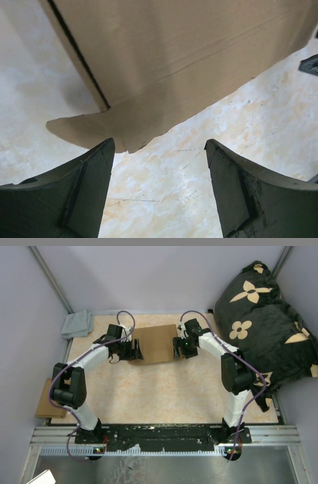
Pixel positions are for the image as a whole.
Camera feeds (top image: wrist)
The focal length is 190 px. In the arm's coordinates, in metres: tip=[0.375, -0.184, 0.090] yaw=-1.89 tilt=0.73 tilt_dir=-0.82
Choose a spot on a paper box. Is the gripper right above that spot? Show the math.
Paper box: pixel (174, 59)
Spot straight below the gripper: (136, 121)
Error right in the image ≈ 0.016 m
Error up in the image ≈ 0.063 m
Image right, in the arm's axes = (cos(yaw), sin(yaw)) = (cos(-1.89), sin(-1.89)) = (-0.314, -0.949)
Image up, in the arm's axes = (-sin(yaw), cos(yaw)) = (0.949, -0.314)
Move = error right × image right + error up × image up = 0.016 × (-0.314, -0.949) + 0.063 × (0.949, -0.314) = (0.055, -0.035) m
Goal = tip + move = (0.375, -0.184) + (0.055, -0.035) = (0.430, -0.219) m
Length of the move = √(0.055² + (-0.035)²) = 0.065 m
Lined up (within 0.02 m)? 0.065 ≥ 0.02, so no
